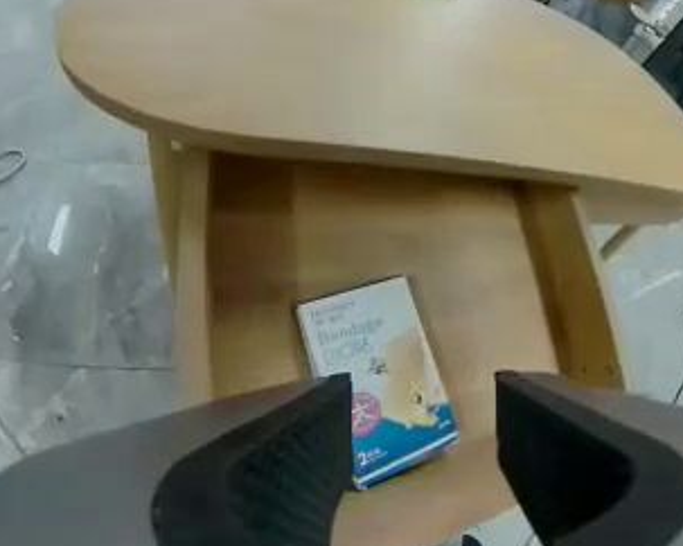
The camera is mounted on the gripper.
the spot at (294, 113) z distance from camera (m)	0.189
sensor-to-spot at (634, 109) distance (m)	0.341
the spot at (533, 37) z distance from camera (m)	0.351
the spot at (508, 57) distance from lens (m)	0.294
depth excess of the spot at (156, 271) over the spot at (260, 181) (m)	0.343
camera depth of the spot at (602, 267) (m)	0.267
